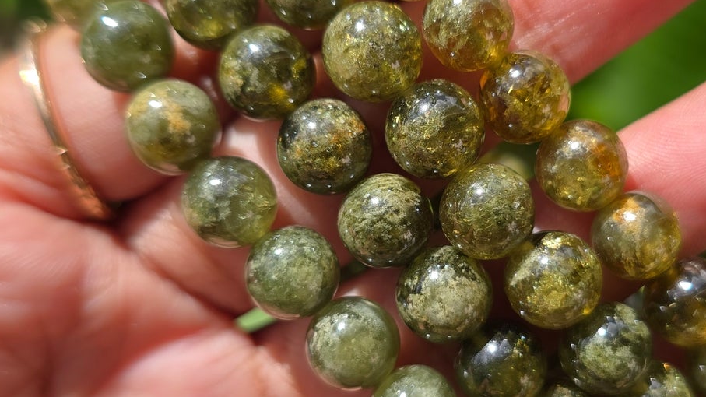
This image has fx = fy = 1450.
[INFO] the polished stone bead at (434, 129) observed depth (cm): 14
[INFO] the beaded bracelet at (396, 220) range from camera (cm): 14
[INFO] the gold ring camera depth (cm): 14
[INFO] depth of the spot at (578, 46) (cm): 15
[INFO] the spot at (452, 317) depth (from camera) (cm): 14
[INFO] true distance the spot at (40, 64) to the polished stone bead at (434, 129) (cm): 4
